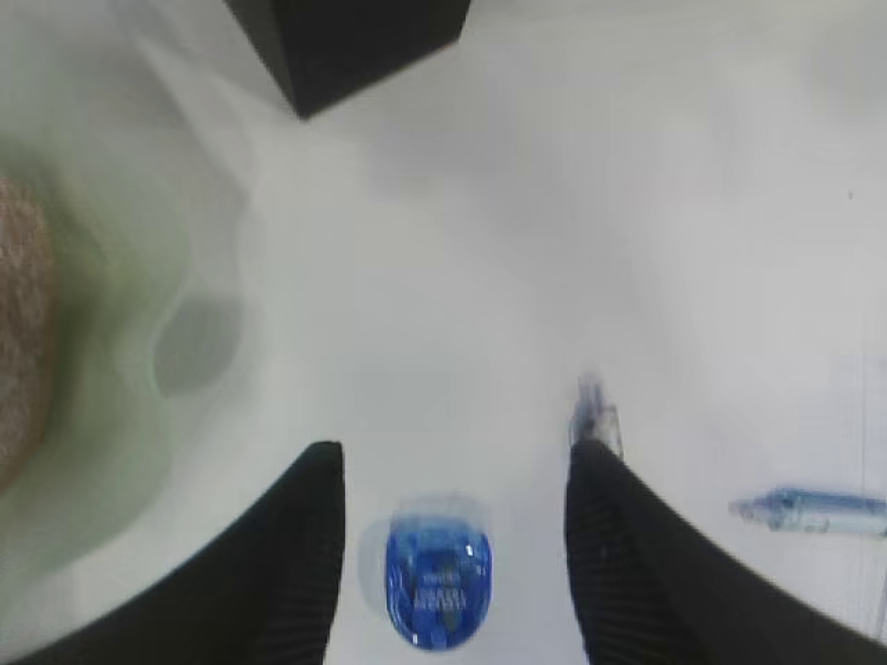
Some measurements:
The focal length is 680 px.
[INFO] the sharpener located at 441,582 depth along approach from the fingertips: 7.8 centimetres
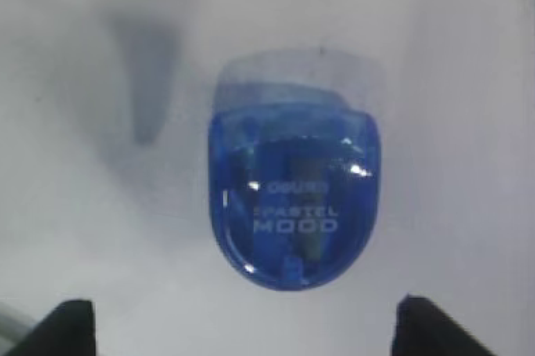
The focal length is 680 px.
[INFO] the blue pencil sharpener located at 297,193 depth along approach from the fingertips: 2.8 centimetres
